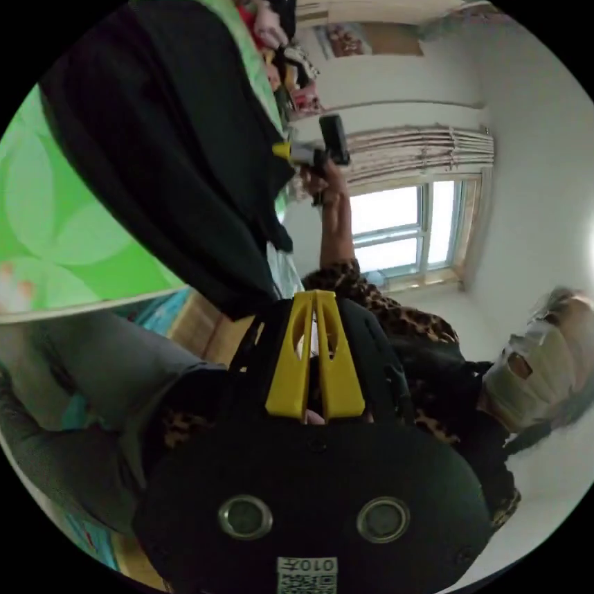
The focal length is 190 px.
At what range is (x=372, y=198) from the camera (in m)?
2.65

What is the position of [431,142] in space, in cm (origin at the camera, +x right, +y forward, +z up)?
(153.4, 147.8, 179.6)

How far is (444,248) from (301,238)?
2817mm

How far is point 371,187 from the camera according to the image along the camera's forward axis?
2.22 m

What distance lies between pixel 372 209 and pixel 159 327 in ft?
10.45

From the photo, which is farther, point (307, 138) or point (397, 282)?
point (397, 282)

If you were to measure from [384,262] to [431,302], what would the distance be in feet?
4.08

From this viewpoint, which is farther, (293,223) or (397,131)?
(293,223)

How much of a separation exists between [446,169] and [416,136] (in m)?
0.61

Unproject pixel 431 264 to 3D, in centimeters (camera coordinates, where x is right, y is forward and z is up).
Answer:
(274.5, 336.9, 67.4)

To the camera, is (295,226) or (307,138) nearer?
(307,138)

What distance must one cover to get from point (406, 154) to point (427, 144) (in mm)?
303

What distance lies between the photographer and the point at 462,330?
2.68m

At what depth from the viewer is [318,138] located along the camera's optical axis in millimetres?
1836

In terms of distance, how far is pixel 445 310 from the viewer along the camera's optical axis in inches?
119.75

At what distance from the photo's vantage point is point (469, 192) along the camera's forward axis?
1.96 metres

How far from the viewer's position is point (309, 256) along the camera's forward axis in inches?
119.88

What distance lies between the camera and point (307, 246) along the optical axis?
2921 mm

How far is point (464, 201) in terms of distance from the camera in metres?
2.13

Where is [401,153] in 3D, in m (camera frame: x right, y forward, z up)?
(1.182, 1.665, 1.655)

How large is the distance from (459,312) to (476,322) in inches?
15.86
